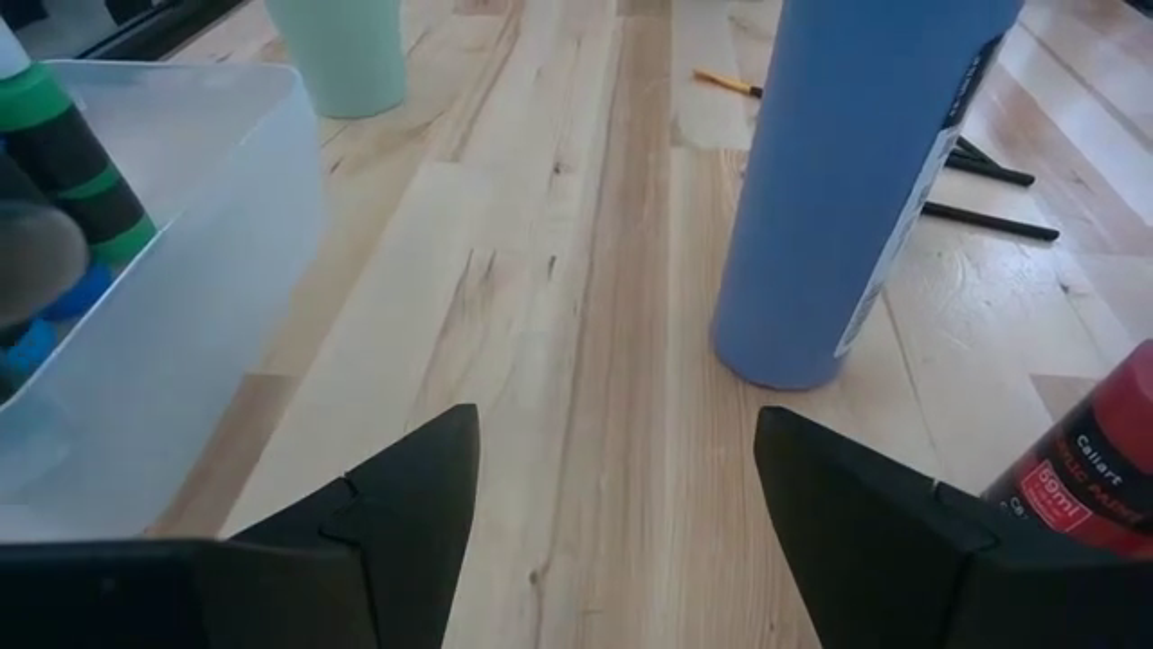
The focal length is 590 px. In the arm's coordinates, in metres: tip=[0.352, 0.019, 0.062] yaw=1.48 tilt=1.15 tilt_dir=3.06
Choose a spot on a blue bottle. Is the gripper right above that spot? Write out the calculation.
Blue bottle: pixel (865, 181)
Spot straight below the gripper: (625, 589)
Offset right in the picture ≈ 0.057 m
Offset up in the picture ≈ 0.057 m
Picture right, in the arm's axes = (cos(yaw), sin(yaw)) = (cos(1.48), sin(1.48)) = (0.091, 0.996)
Picture up, in the arm's axes = (-sin(yaw), cos(yaw)) = (-0.996, 0.091)
Move = offset right * picture right + offset up * picture up = 0.057 * (0.091, 0.996) + 0.057 * (-0.996, 0.091) = (-0.052, 0.062) m
Target = tip + move = (0.352, 0.019) + (-0.052, 0.062) = (0.300, 0.081) m
Distance to move = sqrt((-0.052)^2 + 0.062^2) = 0.081 m
Lined up (within 0.02 m)? 0.081 >= 0.02, so no
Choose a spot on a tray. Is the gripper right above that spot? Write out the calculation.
Tray: pixel (181, 307)
Spot straight below the gripper: (625, 589)
Offset right in the picture ≈ -0.128 m
Offset up in the picture ≈ 0.061 m
Picture right, in the arm's axes = (cos(yaw), sin(yaw)) = (cos(1.48), sin(1.48)) = (0.091, 0.996)
Picture up, in the arm's axes = (-sin(yaw), cos(yaw)) = (-0.996, 0.091)
Move = offset right * picture right + offset up * picture up = -0.128 * (0.091, 0.996) + 0.061 * (-0.996, 0.091) = (-0.072, -0.122) m
Target = tip + move = (0.352, 0.019) + (-0.072, -0.122) = (0.280, -0.103) m
Distance to move = sqrt((-0.072)^2 + (-0.122)^2) = 0.142 m
Lined up (within 0.02 m)? 0.142 >= 0.02, so no
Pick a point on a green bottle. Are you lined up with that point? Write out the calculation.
Green bottle: pixel (63, 154)
Spot straight below the gripper: (625, 589)
Offset right in the picture ≈ -0.207 m
Offset up in the picture ≈ 0.139 m
Picture right, in the arm's axes = (cos(yaw), sin(yaw)) = (cos(1.48), sin(1.48)) = (0.091, 0.996)
Picture up, in the arm's axes = (-sin(yaw), cos(yaw)) = (-0.996, 0.091)
Move = offset right * picture right + offset up * picture up = -0.207 * (0.091, 0.996) + 0.139 * (-0.996, 0.091) = (-0.157, -0.194) m
Target = tip + move = (0.352, 0.019) + (-0.157, -0.194) = (0.195, -0.175) m
Distance to move = sqrt((-0.157)^2 + (-0.194)^2) = 0.250 m
Lined up (within 0.02 m)? 0.250 >= 0.02, so no
